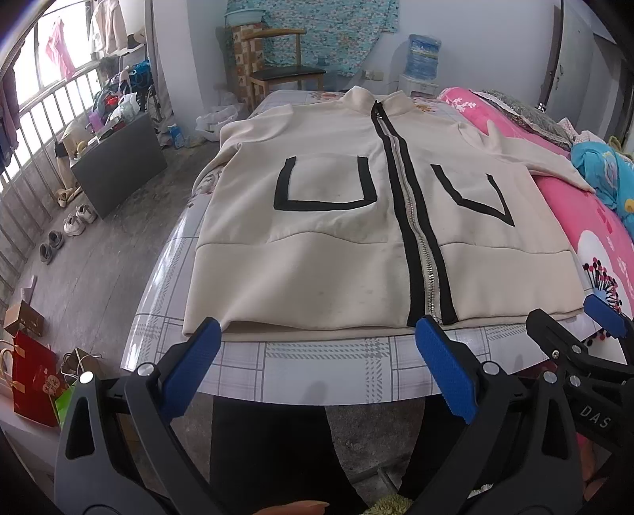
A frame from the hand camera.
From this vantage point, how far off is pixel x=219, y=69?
141.1 cm
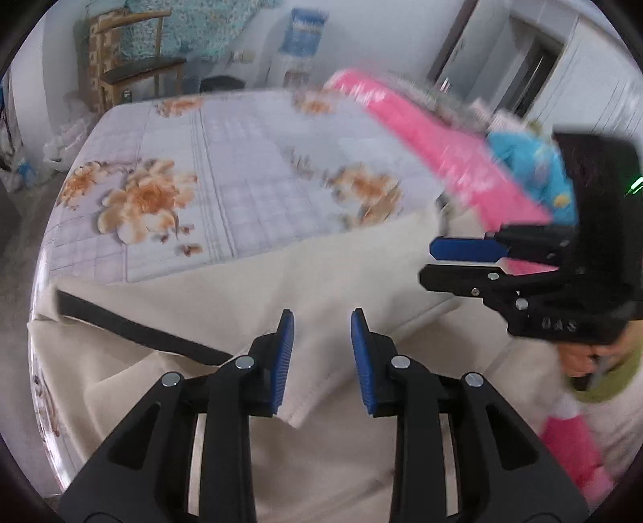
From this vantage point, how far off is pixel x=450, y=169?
41.2 cm
